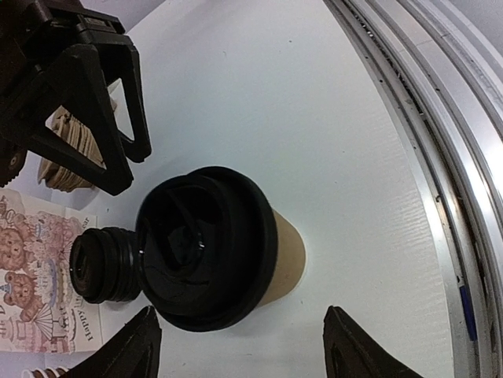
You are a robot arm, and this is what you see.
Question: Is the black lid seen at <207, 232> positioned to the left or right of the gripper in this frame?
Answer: left

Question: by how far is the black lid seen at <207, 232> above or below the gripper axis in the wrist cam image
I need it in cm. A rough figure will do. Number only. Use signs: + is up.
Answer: 2

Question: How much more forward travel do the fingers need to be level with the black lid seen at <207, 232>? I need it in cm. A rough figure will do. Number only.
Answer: 4

